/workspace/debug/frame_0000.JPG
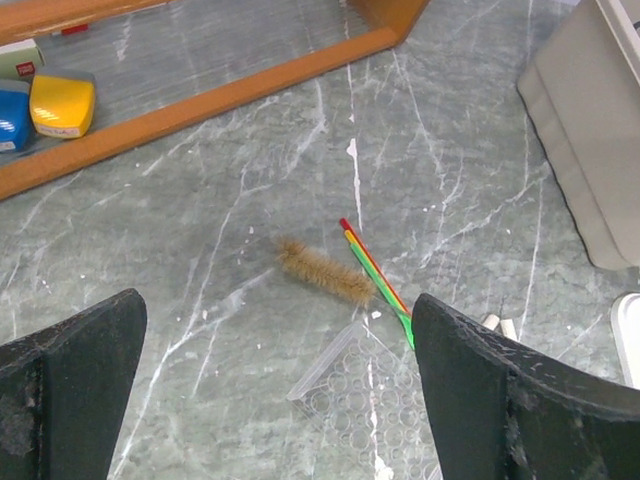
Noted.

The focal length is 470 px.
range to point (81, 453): 4.0 in
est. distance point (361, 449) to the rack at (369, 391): 1.8 in
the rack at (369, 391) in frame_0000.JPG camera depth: 15.0 in
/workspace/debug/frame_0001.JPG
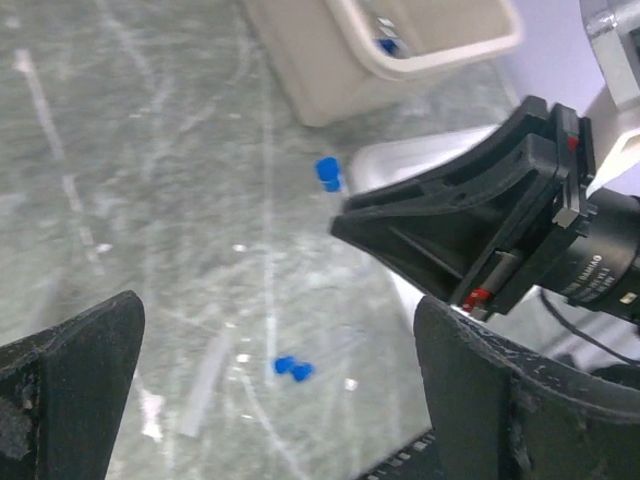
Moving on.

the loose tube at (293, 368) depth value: 15.8 in
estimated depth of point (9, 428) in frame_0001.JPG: 3.0 in
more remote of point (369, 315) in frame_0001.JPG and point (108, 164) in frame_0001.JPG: point (369, 315) in frame_0001.JPG
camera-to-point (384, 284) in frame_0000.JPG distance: 16.3 in
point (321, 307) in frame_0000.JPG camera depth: 15.5 in
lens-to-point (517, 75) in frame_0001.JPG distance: 29.0 in
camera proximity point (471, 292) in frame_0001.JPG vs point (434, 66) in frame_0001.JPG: point (471, 292) in frame_0001.JPG
